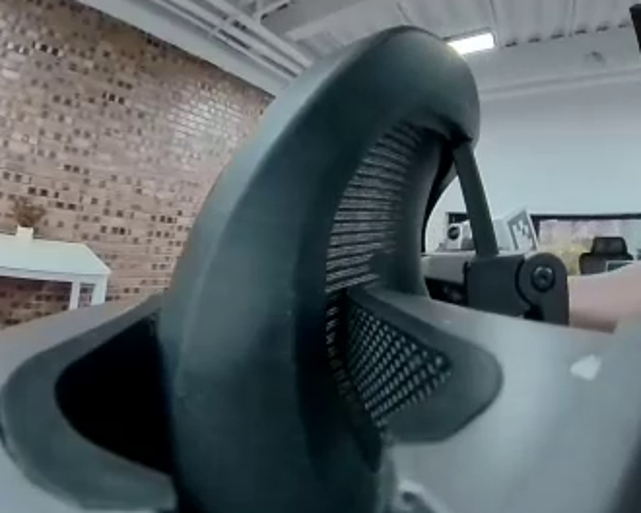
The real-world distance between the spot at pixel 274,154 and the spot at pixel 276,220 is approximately 1.5cm.
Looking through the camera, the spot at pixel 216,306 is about 6.4cm away.
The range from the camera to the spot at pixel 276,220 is 6.6cm.
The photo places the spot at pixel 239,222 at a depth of 6.0cm.
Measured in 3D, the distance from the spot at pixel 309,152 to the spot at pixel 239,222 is 2.2cm.
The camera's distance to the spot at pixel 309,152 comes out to 6.4cm.
